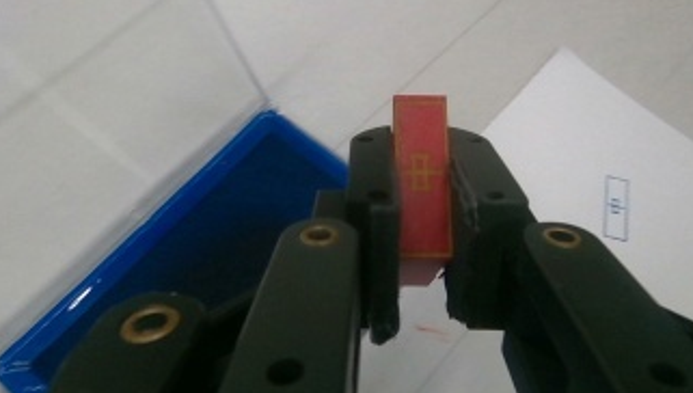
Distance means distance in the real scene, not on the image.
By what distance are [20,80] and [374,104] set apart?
160mm

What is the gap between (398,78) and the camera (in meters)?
0.224

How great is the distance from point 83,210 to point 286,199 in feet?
0.277

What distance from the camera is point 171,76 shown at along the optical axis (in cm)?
22.4

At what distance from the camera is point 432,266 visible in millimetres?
103

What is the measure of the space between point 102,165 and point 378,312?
0.163 metres

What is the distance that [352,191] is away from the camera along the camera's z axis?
9.1cm

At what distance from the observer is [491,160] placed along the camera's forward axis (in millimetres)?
99

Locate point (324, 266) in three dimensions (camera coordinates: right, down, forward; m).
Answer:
(-0.003, 0.011, 0.072)

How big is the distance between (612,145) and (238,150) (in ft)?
0.545

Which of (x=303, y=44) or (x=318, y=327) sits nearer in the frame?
(x=318, y=327)

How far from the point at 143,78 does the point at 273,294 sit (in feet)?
0.624

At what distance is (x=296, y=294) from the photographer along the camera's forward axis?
66 mm

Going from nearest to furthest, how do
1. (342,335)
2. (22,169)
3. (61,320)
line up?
(342,335), (61,320), (22,169)

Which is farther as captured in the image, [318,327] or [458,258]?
[458,258]

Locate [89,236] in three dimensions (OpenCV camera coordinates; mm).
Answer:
(-101, 16, 193)

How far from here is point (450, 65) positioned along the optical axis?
227 millimetres

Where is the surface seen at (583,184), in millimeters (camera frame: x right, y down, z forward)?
(105, -5, 200)

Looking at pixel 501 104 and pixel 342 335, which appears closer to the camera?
pixel 342 335

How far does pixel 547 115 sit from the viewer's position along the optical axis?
214mm

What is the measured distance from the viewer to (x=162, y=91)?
221 mm

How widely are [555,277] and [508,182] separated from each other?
1.04 inches

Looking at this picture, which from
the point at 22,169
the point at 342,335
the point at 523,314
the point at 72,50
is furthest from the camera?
the point at 72,50
